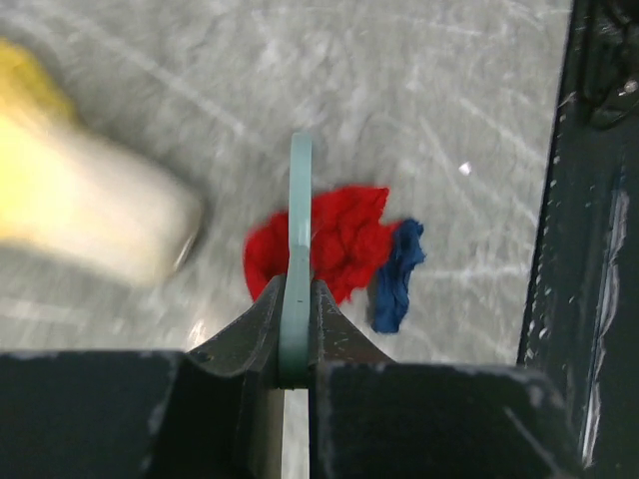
<question>Camera distance of pixel x=190, y=231? Use cm.</question>
<answer>About 24 cm.</answer>
<question>Camera distance of pixel x=110, y=382? Use cm.</question>
<answer>About 3 cm.</answer>
<question>Camera distance of pixel x=490, y=34? Use cm.</question>
<answer>About 33 cm.</answer>
<question>Camera distance of pixel x=305, y=109? Use cm.</question>
<answer>About 30 cm.</answer>
<question>Camera distance of pixel x=538, y=301? Use cm.</question>
<answer>About 32 cm.</answer>
